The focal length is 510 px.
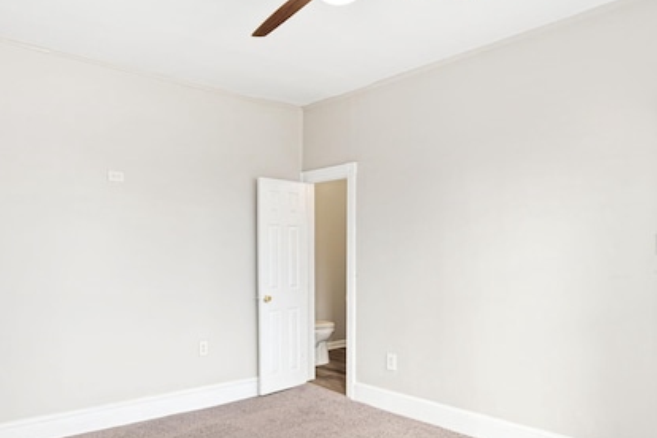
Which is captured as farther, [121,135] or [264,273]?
[264,273]

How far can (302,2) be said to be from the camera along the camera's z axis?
238cm

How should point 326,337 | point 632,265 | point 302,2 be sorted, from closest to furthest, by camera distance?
point 302,2 < point 632,265 < point 326,337

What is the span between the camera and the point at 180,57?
143 inches

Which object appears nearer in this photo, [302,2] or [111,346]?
[302,2]

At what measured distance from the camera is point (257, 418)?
12.7 ft

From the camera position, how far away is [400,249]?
4.13 metres

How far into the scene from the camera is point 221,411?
3976mm

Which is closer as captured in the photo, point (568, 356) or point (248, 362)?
point (568, 356)

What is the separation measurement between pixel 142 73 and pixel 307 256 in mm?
2210

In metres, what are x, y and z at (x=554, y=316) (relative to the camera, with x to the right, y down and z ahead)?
(1.36, 0.60, 3.31)

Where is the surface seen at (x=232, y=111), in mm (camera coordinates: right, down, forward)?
(-849, -934, 4465)

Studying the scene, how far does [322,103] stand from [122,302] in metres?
2.52

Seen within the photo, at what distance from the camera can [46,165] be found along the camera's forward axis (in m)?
3.30

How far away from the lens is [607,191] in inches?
124

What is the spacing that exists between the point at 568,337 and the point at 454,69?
6.42ft

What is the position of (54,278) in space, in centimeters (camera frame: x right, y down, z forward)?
(-187, 40, 330)

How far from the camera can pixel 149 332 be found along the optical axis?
3.80m

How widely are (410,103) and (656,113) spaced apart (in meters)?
1.62

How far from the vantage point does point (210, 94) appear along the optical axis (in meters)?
4.31

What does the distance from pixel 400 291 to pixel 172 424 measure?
2008mm

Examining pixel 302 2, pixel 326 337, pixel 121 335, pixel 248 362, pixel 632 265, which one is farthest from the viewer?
pixel 326 337

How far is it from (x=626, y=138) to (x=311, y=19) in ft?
6.21
